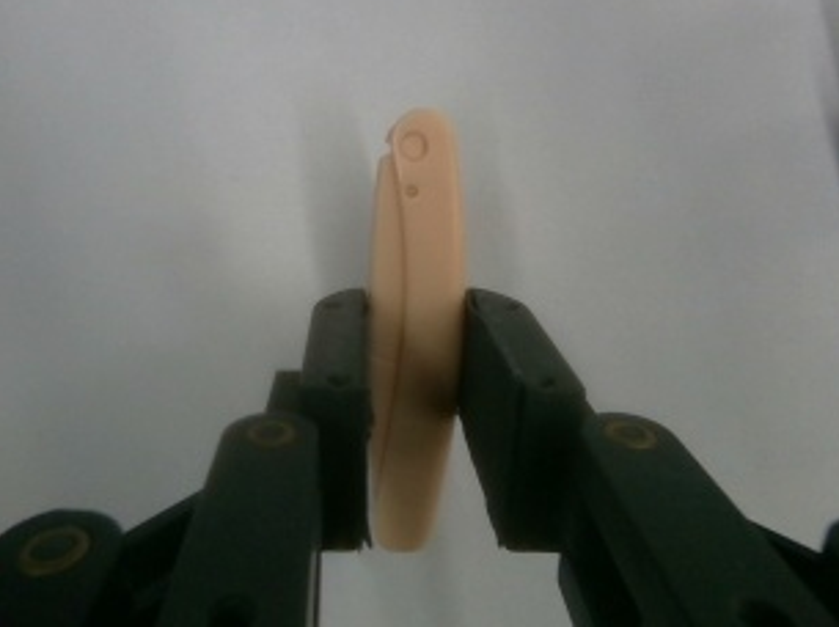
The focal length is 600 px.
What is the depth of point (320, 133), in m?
0.129
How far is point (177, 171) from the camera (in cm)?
12.7
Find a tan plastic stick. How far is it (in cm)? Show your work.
Position in the image: (419, 248)
Opposite edges: (416, 111), (416, 548)
Span in pixels = 548 - 111 = 437 px
Physical span: about 7.0 cm
Depth = focal length * physical span / span in pixels = 600 * 7.0 / 437 = 9.6 cm
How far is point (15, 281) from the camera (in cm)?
12.5
